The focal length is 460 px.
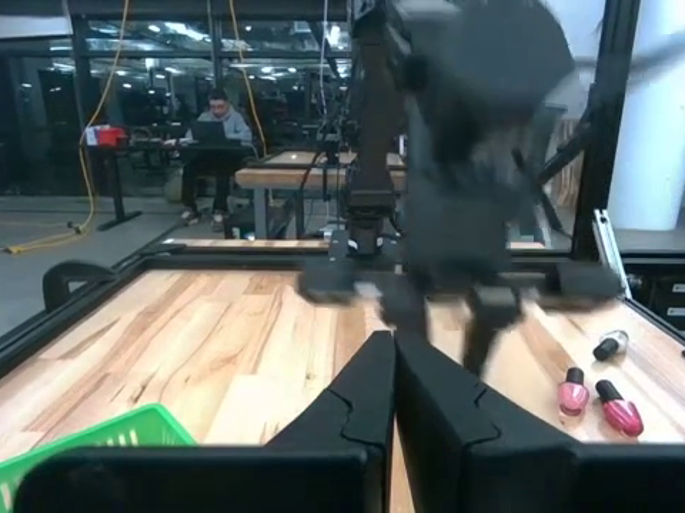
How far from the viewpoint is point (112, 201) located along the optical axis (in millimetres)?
4201

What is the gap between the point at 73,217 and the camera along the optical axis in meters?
4.186

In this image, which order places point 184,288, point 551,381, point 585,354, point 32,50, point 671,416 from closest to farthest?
1. point 671,416
2. point 551,381
3. point 585,354
4. point 184,288
5. point 32,50

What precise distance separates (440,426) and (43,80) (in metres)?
5.014

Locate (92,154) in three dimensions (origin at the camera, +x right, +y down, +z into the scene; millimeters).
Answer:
(-1986, -810, 3700)

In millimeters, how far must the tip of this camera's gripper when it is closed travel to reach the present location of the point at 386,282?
167

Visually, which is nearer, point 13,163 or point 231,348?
point 231,348

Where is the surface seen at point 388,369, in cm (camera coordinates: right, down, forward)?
(0.8, 2.0, 8.2)

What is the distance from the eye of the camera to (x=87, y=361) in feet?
1.595

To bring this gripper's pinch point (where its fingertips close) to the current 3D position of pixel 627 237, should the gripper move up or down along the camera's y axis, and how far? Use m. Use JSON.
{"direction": "up", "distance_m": 0.170}

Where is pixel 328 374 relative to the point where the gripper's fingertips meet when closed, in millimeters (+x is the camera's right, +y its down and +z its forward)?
(-26, 98, 355)

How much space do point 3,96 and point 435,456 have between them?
5.177 m

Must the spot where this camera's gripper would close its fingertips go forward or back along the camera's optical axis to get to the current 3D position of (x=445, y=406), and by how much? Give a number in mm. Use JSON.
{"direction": "back", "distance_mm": 41}

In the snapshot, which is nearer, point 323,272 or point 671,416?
point 323,272

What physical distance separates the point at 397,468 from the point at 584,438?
0.536 feet

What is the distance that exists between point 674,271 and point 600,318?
0.300 meters

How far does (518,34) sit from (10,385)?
51.3cm

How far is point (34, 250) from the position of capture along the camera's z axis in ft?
12.050

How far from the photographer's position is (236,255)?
789mm

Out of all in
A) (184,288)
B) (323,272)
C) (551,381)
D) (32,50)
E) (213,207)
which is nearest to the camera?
(323,272)

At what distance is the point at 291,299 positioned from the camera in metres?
0.646

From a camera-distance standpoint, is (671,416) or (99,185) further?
(99,185)

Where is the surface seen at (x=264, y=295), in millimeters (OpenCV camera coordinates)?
(-110, 55, 657)

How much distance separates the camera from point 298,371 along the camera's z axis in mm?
470

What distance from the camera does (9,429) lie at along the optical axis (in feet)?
1.252

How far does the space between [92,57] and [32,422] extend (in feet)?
14.753

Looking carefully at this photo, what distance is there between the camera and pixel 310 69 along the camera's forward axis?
159.81 inches
